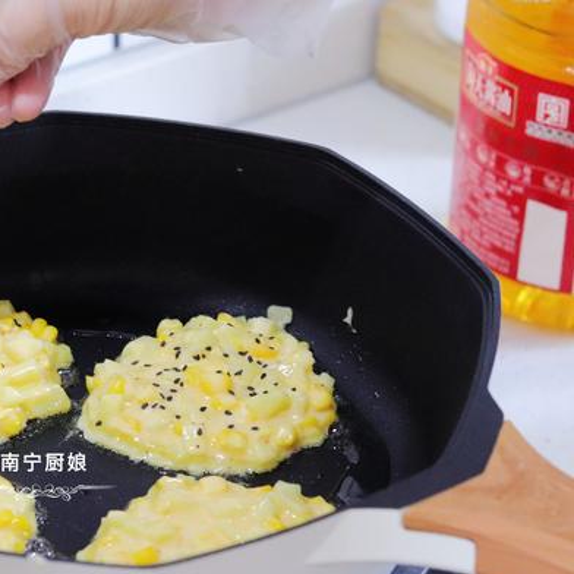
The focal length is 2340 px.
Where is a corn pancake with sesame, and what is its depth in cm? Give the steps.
Pixel: (211, 397)
Edges: (82, 409), (331, 388)
Apparent size = sqrt((331 - 82)^2 + (409 - 388)^2) = 250 px
Actual size: about 8.3 cm
Depth = focal length * actual size / apparent size = 2340 * 8.3 / 250 = 77.7 cm
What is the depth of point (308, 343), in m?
0.814
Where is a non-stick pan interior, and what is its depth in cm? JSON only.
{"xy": [110, 280], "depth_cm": 83.7}
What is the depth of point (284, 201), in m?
0.809
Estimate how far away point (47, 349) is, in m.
0.799
